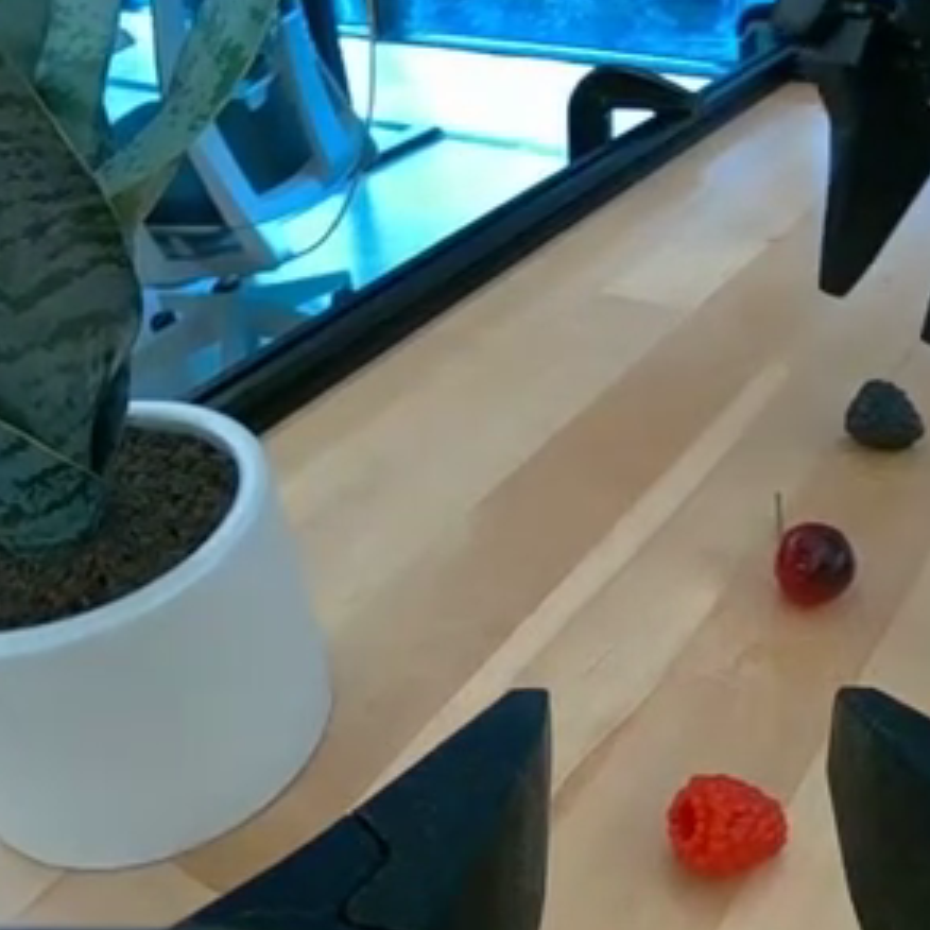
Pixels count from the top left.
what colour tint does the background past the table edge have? a bright blue tint
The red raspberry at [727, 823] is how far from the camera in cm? 22.9 cm from the camera.
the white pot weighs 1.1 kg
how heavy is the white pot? 1.1 kg
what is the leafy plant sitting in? the leafy plant is in a white pot filled with dark soil.
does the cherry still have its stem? yes, it does
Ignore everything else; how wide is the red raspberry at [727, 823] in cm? 2.7 cm wide.
